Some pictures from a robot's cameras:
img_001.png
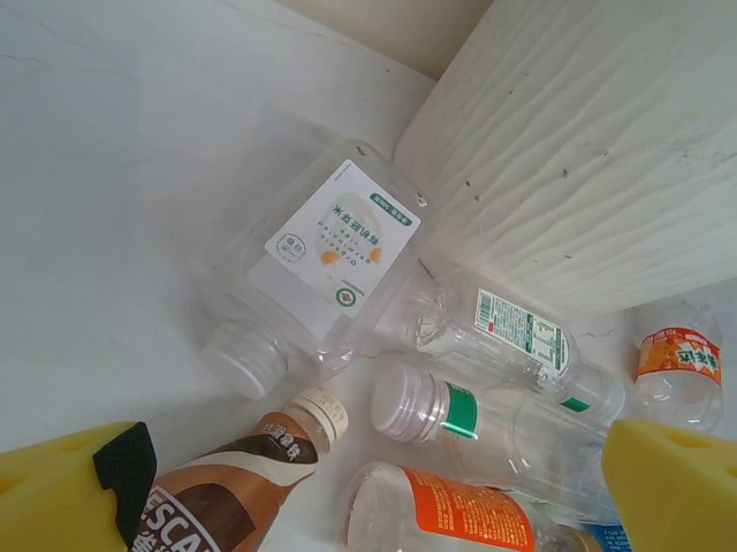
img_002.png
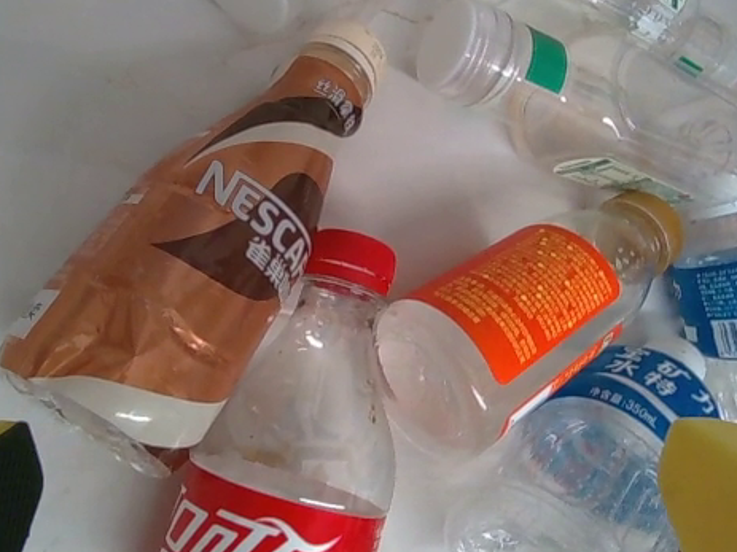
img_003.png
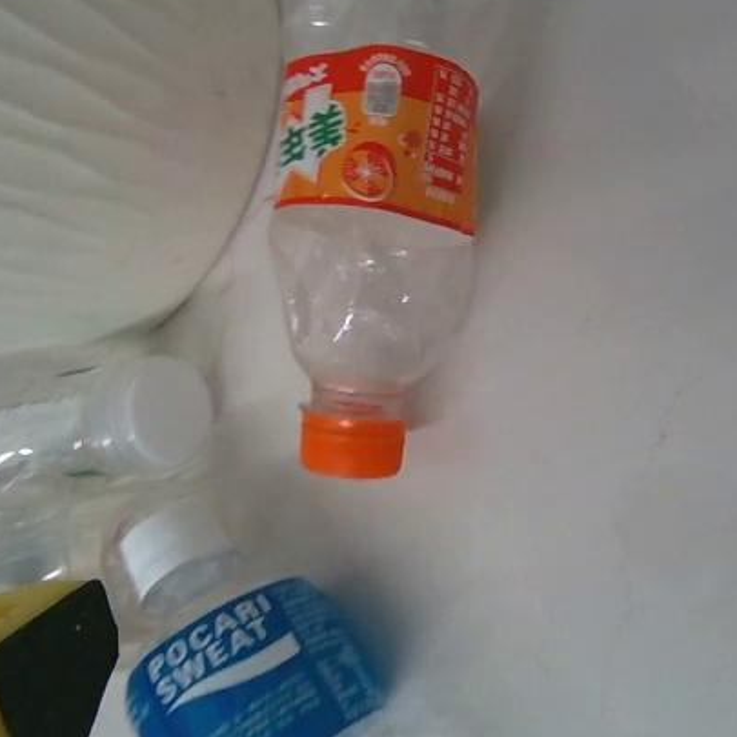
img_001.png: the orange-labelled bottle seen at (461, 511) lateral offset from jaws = 0.04 metres right
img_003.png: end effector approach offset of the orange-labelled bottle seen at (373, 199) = 0.11 metres
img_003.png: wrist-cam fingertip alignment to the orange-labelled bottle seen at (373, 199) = 0.02 metres left; 0.03 metres up
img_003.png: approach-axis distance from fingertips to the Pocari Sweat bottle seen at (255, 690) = 0.06 metres
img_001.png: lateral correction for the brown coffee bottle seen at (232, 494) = 0.06 metres left
